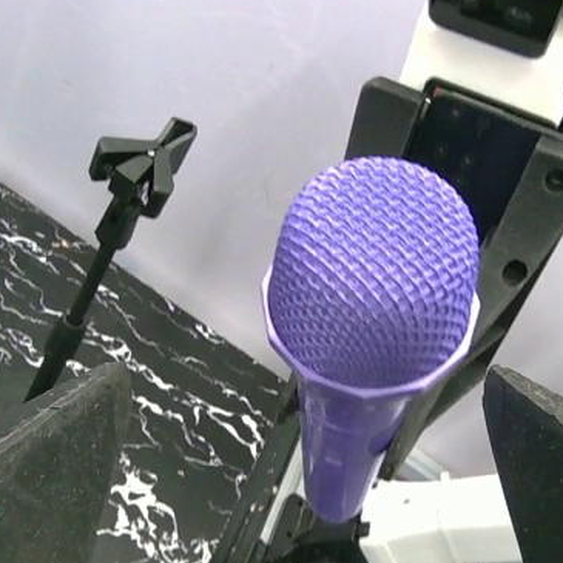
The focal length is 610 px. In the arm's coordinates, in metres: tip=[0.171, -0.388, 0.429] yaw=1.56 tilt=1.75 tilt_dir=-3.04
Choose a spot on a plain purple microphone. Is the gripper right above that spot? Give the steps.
Plain purple microphone: at (372, 306)
Spot straight below the gripper: (306, 381)
Offset right in the picture: about -0.009 m (measured in the arm's xy plane; from this camera angle, the point appears right of the landing spot)
Offset up in the picture: about -0.016 m (measured in the arm's xy plane; from this camera angle, the point appears above the landing spot)
Picture right, in the arm's axes = (cos(yaw), sin(yaw)) = (cos(1.56), sin(1.56)) = (0.011, 1.000)
Picture up, in the arm's axes = (-sin(yaw), cos(yaw)) = (-1.000, 0.011)
Move = offset right * picture right + offset up * picture up = -0.009 * (0.011, 1.000) + (-0.016) * (-1.000, 0.011) = (0.016, -0.009) m
New position = tip + move = (0.171, -0.388) + (0.016, -0.009) = (0.187, -0.397) m
Length of the move = sqrt(0.016^2 + (-0.009)^2) = 0.018 m
Lined up (within 0.02 m)? 0.018 < 0.02, so yes
